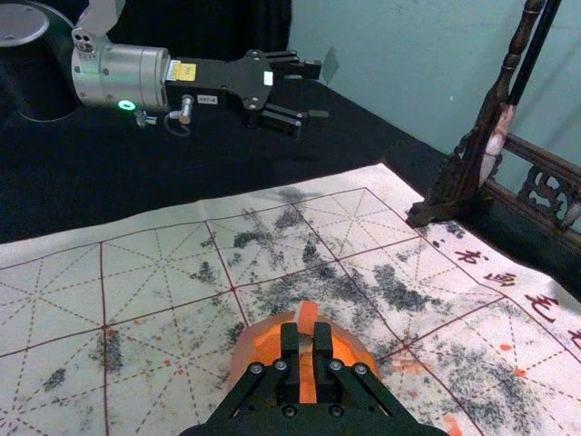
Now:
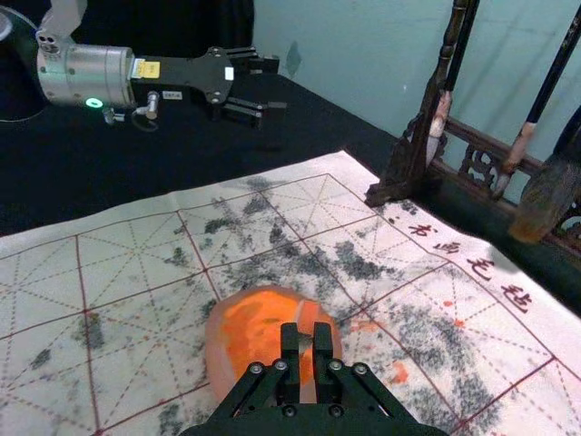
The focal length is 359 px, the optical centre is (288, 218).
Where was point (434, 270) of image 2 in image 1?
[487, 305]
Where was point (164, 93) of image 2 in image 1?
[199, 97]
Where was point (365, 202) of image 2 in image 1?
[406, 221]
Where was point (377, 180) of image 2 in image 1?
[420, 198]
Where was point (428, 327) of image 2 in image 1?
[483, 375]
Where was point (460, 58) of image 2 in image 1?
[530, 69]
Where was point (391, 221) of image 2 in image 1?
[436, 244]
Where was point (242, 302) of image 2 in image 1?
[273, 328]
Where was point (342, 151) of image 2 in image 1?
[381, 164]
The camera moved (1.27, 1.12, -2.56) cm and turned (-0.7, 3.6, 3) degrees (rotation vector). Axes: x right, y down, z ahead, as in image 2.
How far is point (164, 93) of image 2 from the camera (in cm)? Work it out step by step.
Same point in image 1: (199, 97)
Lens distortion: small
With the camera's turn undone = (199, 97) rotated by (0.7, -3.6, -3) degrees = (168, 95)
Disparity in x = 168 - 164 = 4 px, too small to triangulate
Estimated depth ≈ 34.0 cm
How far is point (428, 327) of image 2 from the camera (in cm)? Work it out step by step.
Same point in image 1: (483, 375)
Lens distortion: small
With the camera's turn undone = (483, 375) rotated by (0.7, -3.6, -3) degrees = (461, 355)
Disparity in x = 461 - 428 = 33 px
Pixels from centre = 461 - 288 = 173 px
Depth = (focal length × move right - pixels from centre × move ahead) / disparity = (359 × 1.27 - 173 × (-2.56)) / 33 = (455.93 - (-442.88)) / 33 = 898.81 / 33 = 27.2 cm
